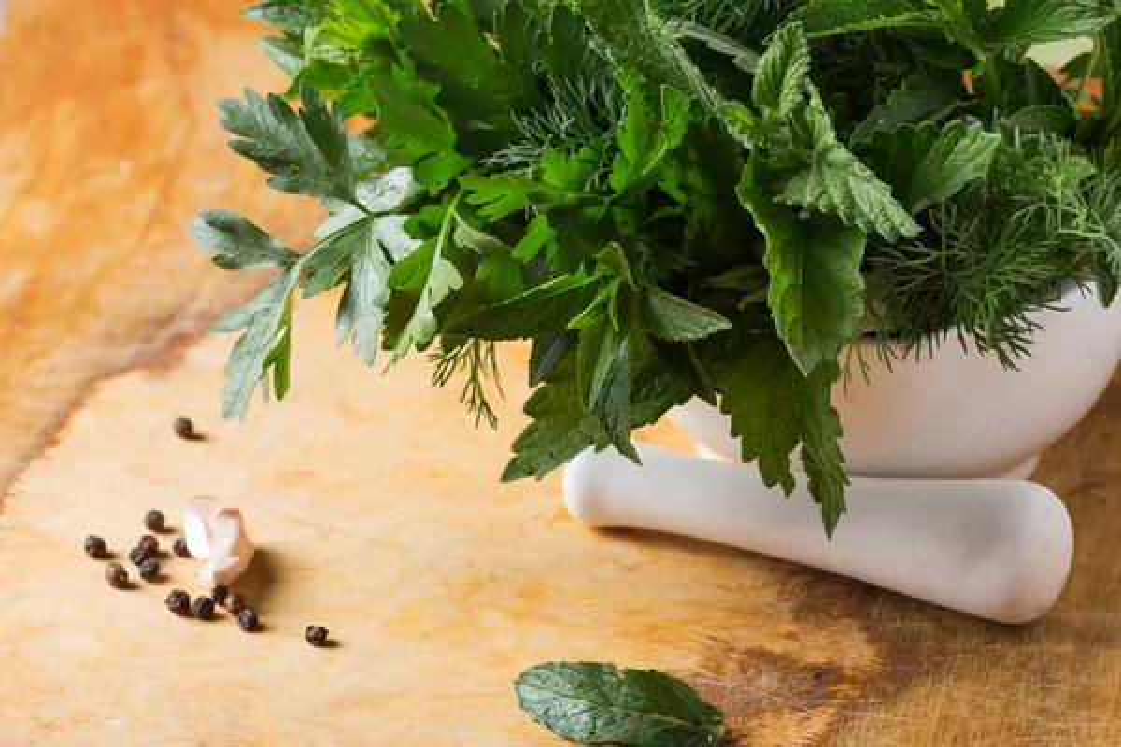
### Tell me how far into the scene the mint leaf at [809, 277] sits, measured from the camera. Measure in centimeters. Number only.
66.8

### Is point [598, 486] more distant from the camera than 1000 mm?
no

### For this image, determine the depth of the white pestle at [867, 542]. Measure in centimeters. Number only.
76.0

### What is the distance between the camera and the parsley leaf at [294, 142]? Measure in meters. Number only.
0.740

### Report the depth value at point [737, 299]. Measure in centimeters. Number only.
71.0

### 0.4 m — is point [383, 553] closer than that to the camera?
no

